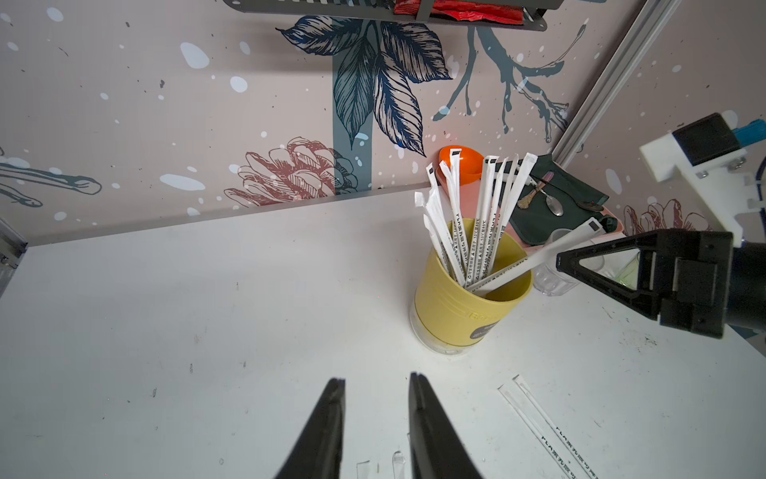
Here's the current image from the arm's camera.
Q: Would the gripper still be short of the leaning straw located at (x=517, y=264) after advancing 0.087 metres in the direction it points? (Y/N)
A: Y
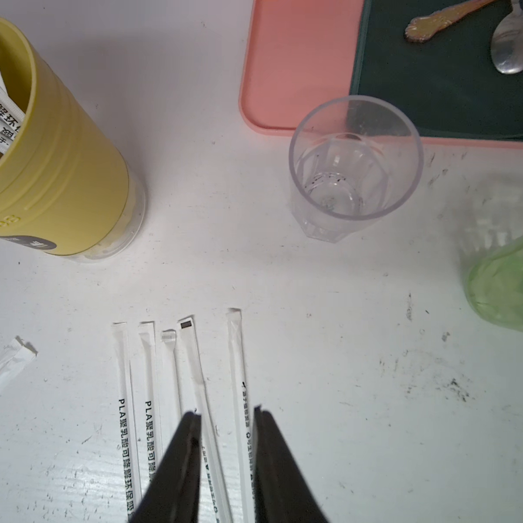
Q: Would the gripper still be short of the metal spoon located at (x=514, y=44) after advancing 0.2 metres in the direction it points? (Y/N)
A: Y
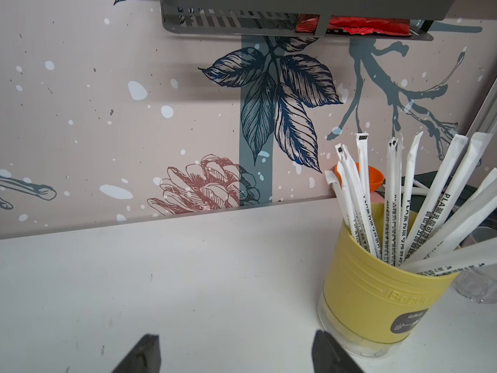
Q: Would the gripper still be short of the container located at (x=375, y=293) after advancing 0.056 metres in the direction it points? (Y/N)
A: Y
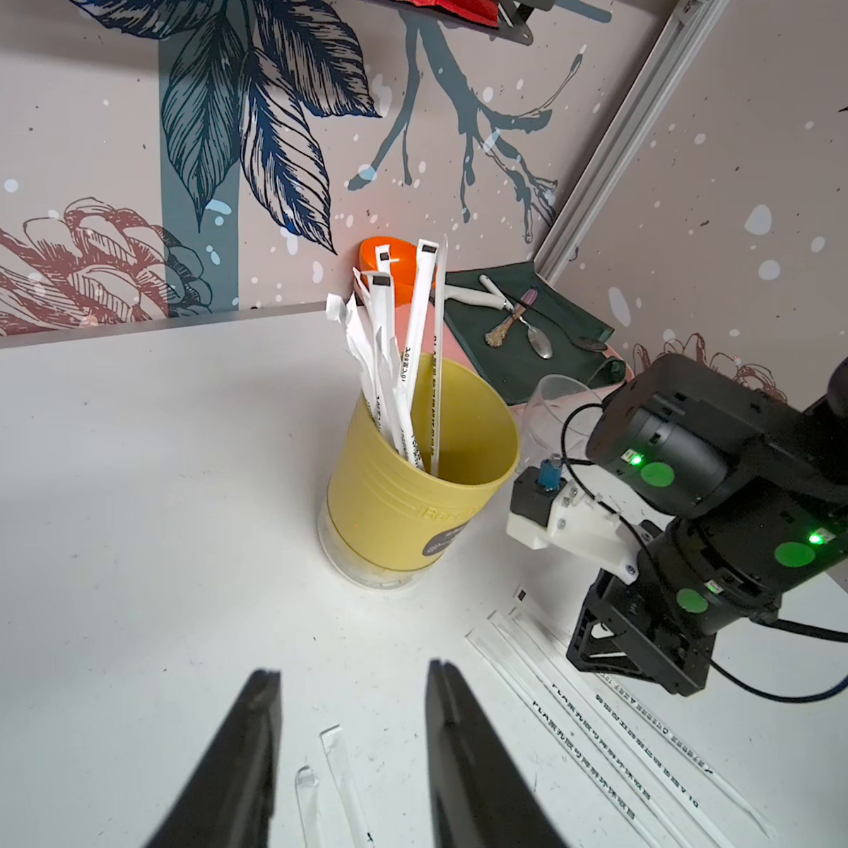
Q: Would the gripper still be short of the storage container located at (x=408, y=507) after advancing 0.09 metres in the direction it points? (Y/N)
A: Y
